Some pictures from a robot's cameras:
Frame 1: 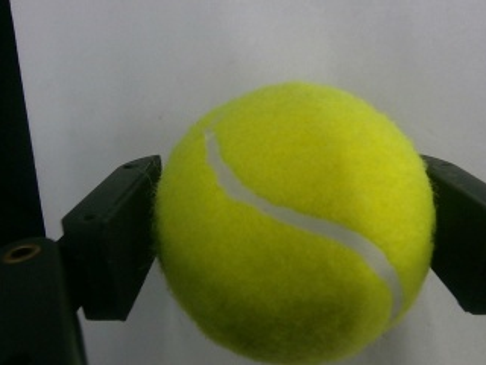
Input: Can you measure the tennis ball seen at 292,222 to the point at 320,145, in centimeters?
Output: approx 1.7 cm
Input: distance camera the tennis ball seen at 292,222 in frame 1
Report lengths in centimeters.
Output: It's roughly 6.4 cm from the lens.
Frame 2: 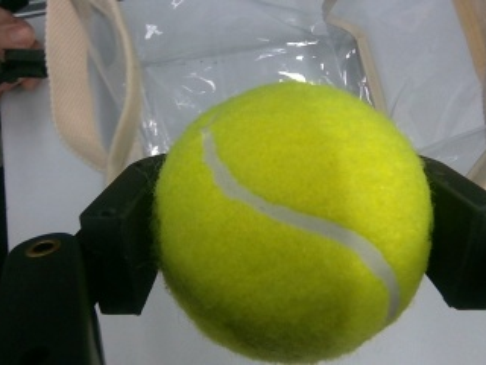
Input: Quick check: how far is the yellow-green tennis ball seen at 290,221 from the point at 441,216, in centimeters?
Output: Around 4.4 cm, point to point.
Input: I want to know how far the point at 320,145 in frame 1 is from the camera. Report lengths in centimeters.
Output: 6.7 cm from the camera.
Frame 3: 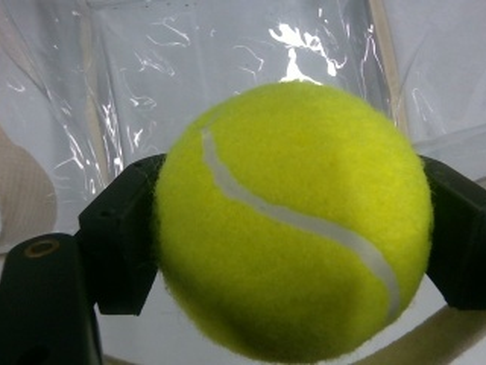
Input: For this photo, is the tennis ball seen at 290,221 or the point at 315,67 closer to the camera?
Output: That's the tennis ball seen at 290,221.
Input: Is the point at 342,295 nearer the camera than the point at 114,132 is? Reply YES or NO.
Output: YES
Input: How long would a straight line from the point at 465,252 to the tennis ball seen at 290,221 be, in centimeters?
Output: ~4.2 cm
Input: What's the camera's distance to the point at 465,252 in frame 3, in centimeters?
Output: Looks like 7.2 cm.
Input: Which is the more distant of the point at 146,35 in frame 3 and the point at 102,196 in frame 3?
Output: I think the point at 146,35 in frame 3.
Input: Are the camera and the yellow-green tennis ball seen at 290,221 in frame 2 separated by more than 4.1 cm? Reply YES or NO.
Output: YES
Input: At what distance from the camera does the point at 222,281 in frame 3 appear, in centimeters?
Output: Estimated at 6.7 cm.
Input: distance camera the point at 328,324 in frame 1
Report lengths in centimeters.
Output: About 6.2 cm from the camera.
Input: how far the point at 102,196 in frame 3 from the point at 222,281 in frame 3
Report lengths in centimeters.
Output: My estimate is 3.6 cm.
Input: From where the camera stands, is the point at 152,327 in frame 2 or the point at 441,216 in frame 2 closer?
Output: Closer: the point at 441,216 in frame 2
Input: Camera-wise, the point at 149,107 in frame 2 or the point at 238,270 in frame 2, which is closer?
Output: The closer one is the point at 238,270 in frame 2.
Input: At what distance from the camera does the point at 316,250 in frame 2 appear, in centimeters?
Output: About 6.3 cm.
